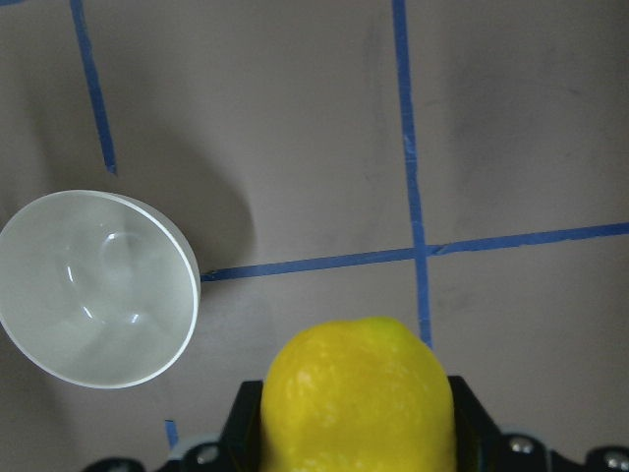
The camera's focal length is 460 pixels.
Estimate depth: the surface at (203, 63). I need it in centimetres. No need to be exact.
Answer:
36cm.
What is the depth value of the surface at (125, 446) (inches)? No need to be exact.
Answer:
17in.
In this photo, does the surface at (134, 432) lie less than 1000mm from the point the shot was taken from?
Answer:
Yes.
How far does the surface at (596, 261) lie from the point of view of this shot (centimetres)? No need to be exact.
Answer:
39cm.
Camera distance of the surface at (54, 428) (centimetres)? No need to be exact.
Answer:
44cm.
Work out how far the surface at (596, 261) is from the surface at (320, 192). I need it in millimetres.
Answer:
241mm.
